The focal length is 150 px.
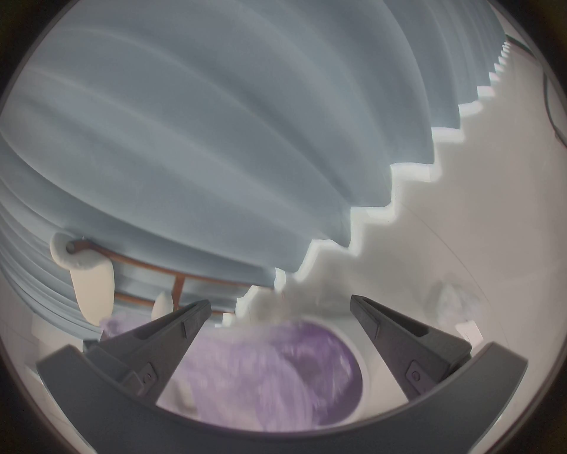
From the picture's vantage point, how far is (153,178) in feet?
0.79

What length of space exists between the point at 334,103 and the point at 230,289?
0.72 metres

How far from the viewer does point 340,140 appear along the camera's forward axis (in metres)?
0.25

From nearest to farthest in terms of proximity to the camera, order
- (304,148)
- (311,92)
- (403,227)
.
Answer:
1. (311,92)
2. (304,148)
3. (403,227)

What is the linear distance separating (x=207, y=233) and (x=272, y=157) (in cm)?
22.2

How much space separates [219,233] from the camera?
0.35 metres

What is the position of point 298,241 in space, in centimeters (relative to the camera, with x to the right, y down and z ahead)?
(5.2, 4.5, 49.9)

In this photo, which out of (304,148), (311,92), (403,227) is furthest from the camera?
(403,227)

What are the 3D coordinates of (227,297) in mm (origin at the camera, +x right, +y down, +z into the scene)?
(-261, 329, 663)

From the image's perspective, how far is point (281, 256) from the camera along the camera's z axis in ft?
1.57

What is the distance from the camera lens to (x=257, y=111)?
0.721 feet

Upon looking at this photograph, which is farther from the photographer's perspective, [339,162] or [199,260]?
[199,260]

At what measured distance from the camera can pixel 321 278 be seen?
0.50 metres

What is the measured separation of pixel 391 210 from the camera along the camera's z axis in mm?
406

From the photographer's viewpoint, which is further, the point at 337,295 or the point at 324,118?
the point at 337,295

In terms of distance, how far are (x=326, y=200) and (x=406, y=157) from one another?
1.022ft

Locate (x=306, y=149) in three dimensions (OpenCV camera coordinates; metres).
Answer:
(0.049, -0.159, 0.289)

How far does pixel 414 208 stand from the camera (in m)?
0.35

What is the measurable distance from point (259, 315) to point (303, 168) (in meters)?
0.62

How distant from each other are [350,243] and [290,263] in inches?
8.33

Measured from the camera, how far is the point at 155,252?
331 millimetres

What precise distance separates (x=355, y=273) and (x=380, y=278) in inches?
3.02
